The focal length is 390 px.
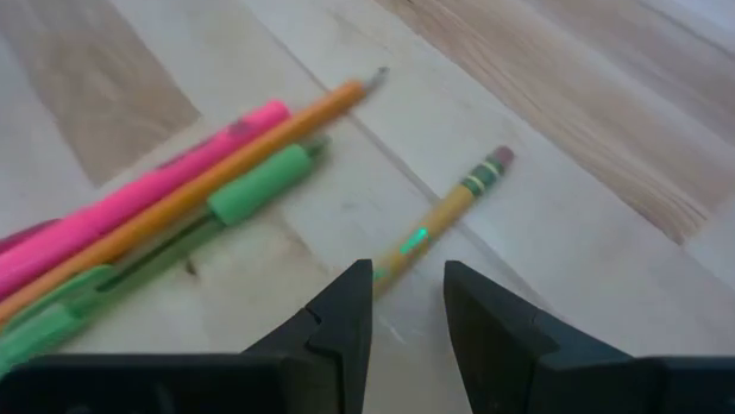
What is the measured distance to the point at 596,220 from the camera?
12.2 centimetres

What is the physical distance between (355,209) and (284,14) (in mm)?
97

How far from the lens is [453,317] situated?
96 mm

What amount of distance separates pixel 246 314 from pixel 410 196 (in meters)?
0.06

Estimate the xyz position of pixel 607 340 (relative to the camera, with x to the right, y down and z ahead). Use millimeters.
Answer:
(68, 38, 109)

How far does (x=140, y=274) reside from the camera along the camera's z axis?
12.4 cm

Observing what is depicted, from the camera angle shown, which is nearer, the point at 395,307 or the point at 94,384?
the point at 94,384

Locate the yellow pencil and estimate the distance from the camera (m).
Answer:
(448,212), 0.125 m

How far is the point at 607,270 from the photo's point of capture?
116mm

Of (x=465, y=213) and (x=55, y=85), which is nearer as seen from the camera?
(x=465, y=213)

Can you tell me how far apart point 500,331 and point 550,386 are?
0.02m

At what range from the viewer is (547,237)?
0.12m

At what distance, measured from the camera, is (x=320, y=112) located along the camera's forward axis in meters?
0.14

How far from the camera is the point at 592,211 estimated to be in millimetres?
124

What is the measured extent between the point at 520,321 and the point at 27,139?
0.18 meters

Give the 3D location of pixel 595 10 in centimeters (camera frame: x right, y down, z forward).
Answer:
(9.3, -8.0, 15.6)

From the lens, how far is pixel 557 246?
0.12 m

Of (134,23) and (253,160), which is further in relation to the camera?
(134,23)
